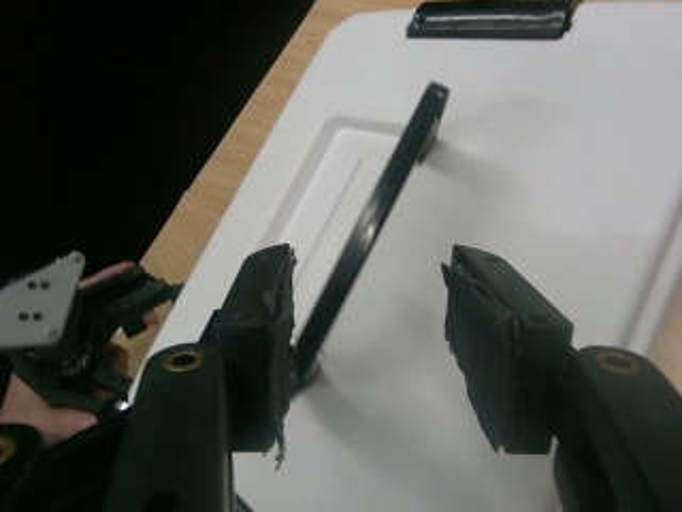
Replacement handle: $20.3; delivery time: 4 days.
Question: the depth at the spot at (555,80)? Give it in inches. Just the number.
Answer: 7

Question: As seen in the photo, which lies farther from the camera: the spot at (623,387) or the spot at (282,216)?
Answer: spot at (282,216)

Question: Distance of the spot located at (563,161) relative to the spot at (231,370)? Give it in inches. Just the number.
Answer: 6

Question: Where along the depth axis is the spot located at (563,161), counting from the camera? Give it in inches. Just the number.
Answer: 7

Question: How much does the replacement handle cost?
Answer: $20.3

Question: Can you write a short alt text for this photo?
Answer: An open black gripper hovers over a white panel with a black handle on a wooden surface.

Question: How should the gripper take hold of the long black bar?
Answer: Close the jaws around its middle, from both sides.

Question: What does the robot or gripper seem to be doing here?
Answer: It seems to be reaching to grasp the black handle on a white panel.

